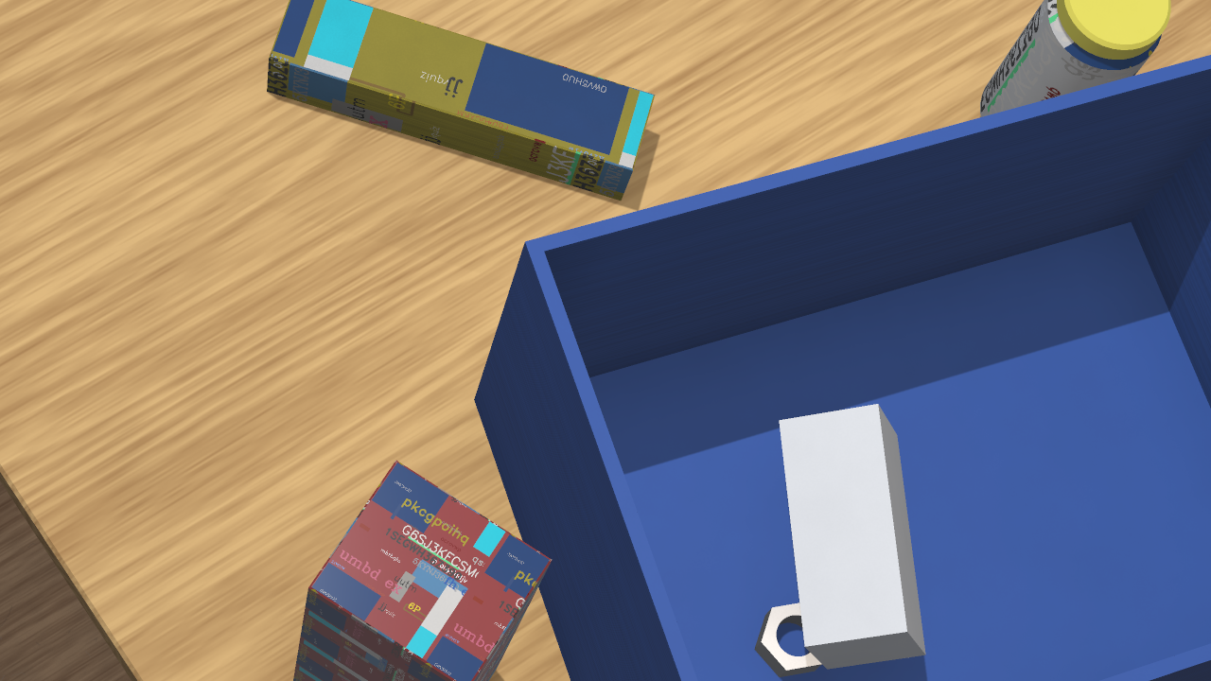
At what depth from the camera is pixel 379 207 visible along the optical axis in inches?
52.62

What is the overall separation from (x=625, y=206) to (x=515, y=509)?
18.0 centimetres

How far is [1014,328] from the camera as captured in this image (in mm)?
1364

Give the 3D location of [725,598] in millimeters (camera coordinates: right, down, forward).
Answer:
(60, 129, 1291)

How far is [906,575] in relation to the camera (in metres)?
1.242

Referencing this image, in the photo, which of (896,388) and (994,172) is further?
(896,388)

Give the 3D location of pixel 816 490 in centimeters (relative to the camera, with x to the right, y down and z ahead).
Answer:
(10.2, 7.2, 124.3)

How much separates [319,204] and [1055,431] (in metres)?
0.401

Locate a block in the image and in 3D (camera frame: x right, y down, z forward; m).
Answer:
[851, 537], at (0.118, 0.094, 1.231)

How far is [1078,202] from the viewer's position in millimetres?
1322

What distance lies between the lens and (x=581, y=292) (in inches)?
46.37

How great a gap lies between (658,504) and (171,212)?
29.0cm

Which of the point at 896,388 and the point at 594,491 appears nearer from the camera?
the point at 594,491

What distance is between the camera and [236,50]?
1354 mm

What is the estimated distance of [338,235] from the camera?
1.328 metres

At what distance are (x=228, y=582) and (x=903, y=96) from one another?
45.1cm

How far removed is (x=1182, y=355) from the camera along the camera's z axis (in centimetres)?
137.3
